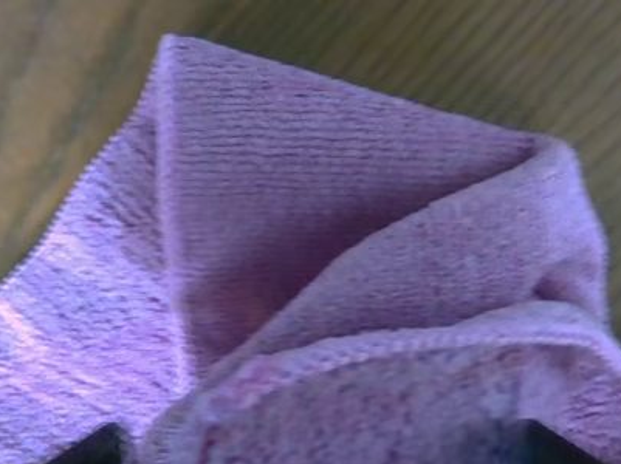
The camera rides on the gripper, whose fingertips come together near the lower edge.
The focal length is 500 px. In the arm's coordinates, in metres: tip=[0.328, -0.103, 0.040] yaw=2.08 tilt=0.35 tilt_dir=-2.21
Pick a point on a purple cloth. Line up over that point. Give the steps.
Purple cloth: at (324, 226)
Where the gripper would land: (342, 374)
Gap right in the picture: about -0.004 m
Gap up in the picture: about 0.044 m
Picture right, in the arm's axes = (cos(yaw), sin(yaw)) = (cos(2.08), sin(2.08)) = (-0.487, 0.873)
Picture up, in the arm's axes = (-sin(yaw), cos(yaw)) = (-0.873, -0.487)
Move = gap right * picture right + gap up * picture up = -0.004 * (-0.487, 0.873) + 0.044 * (-0.873, -0.487) = (-0.036, -0.025) m
New position = tip + move = (0.328, -0.103) + (-0.036, -0.025) = (0.292, -0.128) m
Length of the move = sqrt((-0.036)^2 + (-0.025)^2) = 0.044 m
Lined up before moving (within 0.02 m)? 0.044 >= 0.02, so no
